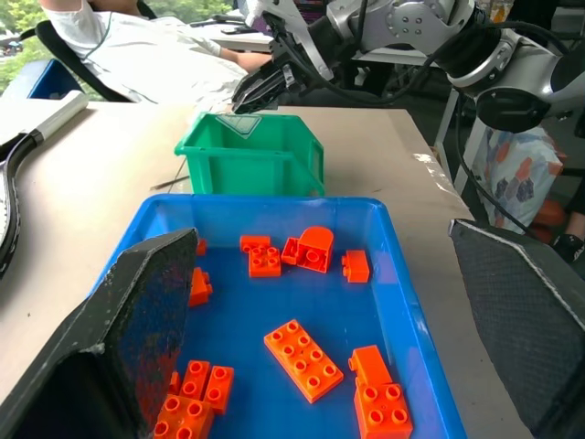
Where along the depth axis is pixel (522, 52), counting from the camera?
340 mm
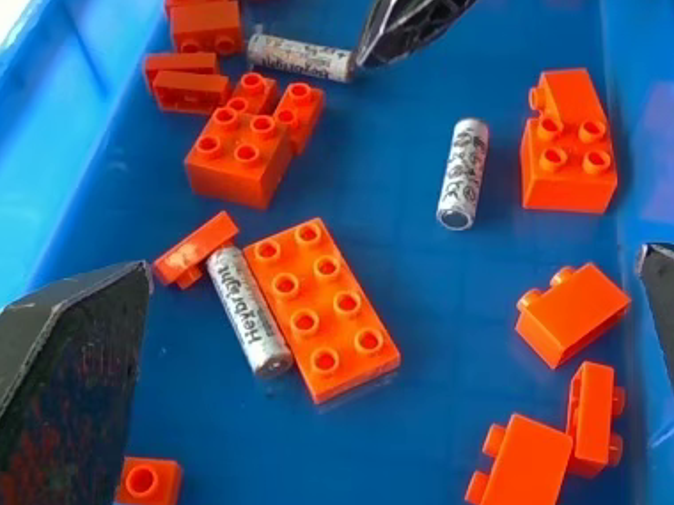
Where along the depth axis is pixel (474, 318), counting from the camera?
232 mm
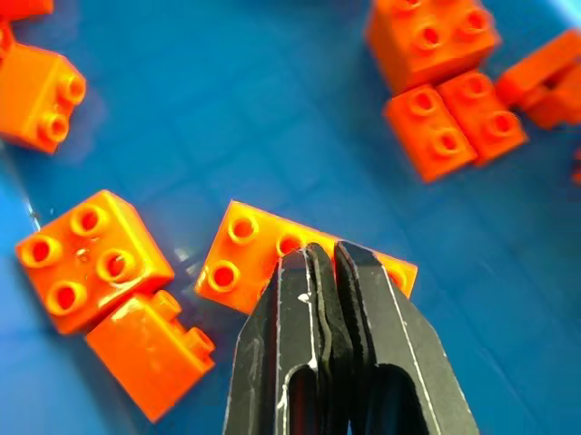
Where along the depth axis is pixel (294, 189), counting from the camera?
121 mm
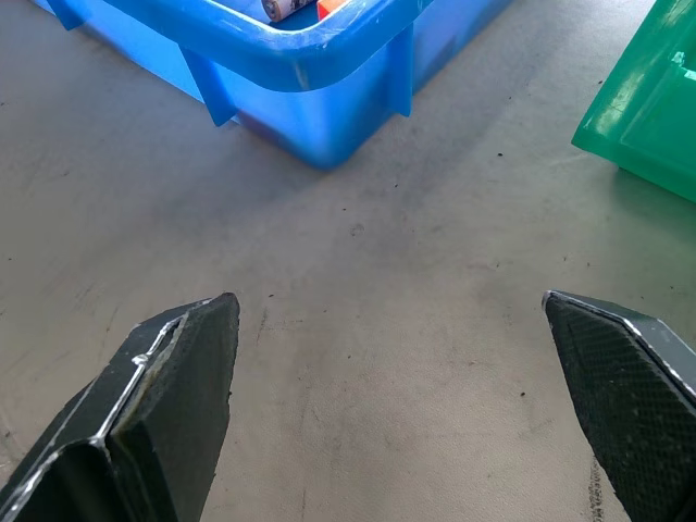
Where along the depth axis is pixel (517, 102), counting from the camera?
171 mm
